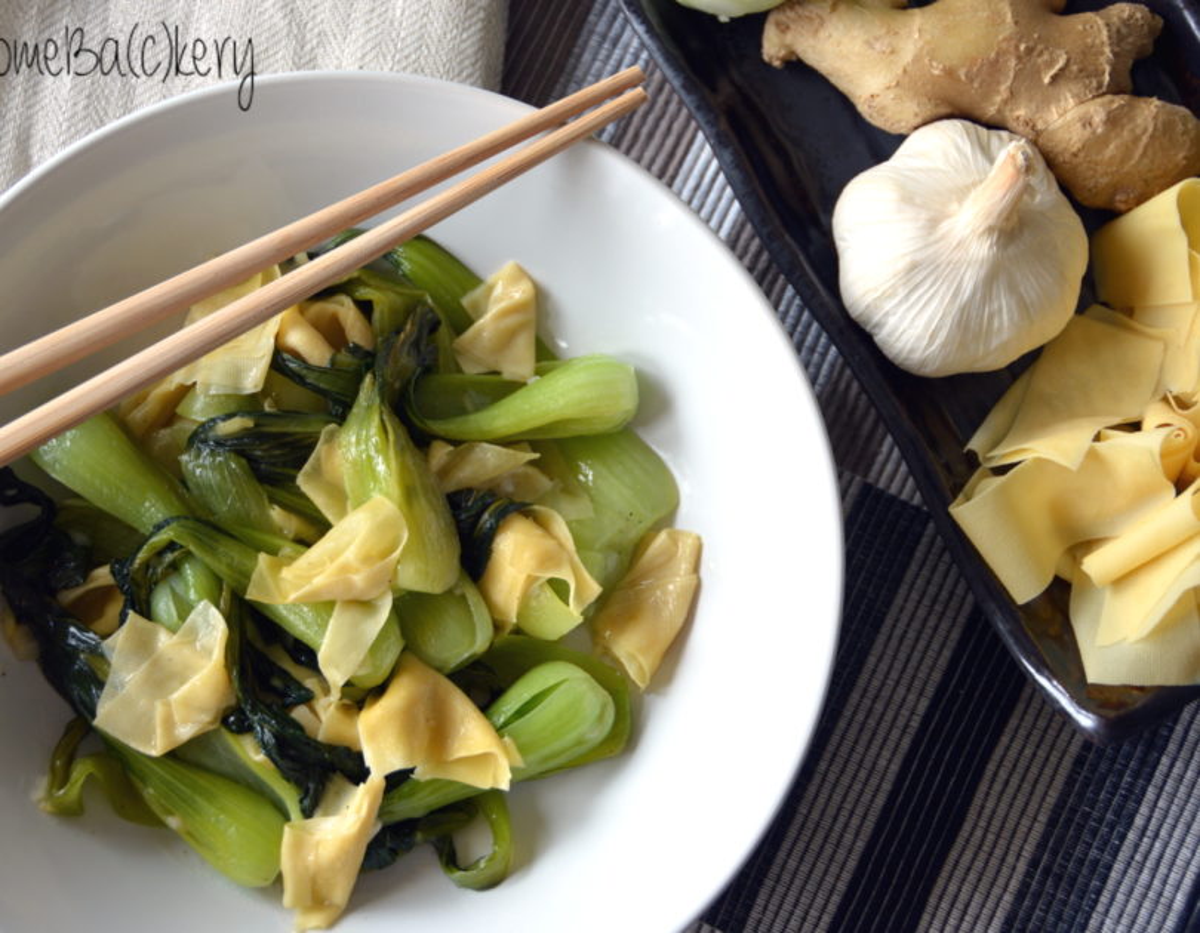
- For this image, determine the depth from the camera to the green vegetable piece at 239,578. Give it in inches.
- 15.7 in
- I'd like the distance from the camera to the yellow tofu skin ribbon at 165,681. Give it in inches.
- 15.6 in
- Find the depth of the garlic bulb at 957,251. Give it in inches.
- 16.4 in
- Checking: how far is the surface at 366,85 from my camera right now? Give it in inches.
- 15.8 in
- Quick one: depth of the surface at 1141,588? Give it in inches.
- 16.7 in
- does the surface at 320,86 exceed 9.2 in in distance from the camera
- yes
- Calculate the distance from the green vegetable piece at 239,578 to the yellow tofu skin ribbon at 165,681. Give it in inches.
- 1.1 in
